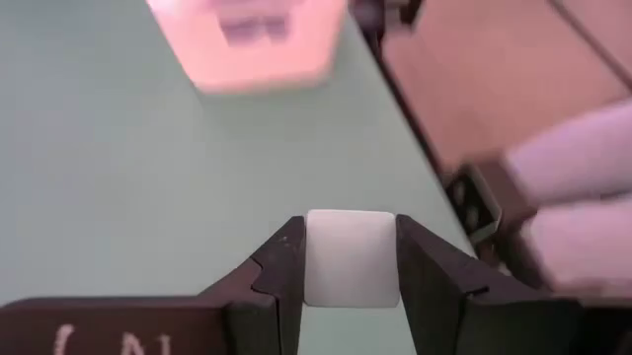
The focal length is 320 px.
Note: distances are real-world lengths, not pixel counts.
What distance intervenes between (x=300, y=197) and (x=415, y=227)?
128 millimetres

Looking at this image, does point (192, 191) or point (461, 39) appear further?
point (461, 39)

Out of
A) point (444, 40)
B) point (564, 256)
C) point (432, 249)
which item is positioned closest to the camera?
point (432, 249)

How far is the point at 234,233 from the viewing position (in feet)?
0.66

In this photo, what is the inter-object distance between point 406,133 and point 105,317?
23.7 cm

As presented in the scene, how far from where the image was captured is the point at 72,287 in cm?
18.0

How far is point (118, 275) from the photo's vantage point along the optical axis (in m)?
0.18

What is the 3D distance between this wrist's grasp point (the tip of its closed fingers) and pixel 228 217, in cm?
11.9

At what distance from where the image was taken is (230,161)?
0.737 feet

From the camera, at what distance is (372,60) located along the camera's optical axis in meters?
0.28

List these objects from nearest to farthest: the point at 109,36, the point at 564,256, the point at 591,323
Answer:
the point at 591,323, the point at 564,256, the point at 109,36

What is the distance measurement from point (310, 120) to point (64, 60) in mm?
202

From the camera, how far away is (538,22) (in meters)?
1.66

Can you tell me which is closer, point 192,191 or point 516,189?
point 516,189

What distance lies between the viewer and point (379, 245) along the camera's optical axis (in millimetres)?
100

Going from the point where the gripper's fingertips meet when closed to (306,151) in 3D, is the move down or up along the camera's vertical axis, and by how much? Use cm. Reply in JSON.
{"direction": "up", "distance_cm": 4.0}

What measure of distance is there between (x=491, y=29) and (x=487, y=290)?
6.305 ft

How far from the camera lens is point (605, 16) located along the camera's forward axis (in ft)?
5.67

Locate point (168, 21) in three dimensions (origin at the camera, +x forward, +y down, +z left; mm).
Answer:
(206, -104, 98)

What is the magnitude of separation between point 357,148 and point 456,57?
4.915 feet

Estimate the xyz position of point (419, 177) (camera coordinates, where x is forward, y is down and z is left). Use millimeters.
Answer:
(231, -2, -73)

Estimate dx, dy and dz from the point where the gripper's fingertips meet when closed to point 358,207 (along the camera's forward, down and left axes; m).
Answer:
(0.108, -0.001, -0.017)

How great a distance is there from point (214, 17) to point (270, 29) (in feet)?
0.12

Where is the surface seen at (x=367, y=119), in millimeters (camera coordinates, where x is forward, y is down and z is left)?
(251, -48, -39)

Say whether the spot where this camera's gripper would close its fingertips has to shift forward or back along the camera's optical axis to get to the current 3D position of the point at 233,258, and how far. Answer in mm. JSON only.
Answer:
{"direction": "forward", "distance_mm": 86}

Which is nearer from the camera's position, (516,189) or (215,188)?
(516,189)

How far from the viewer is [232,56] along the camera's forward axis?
9.53 inches
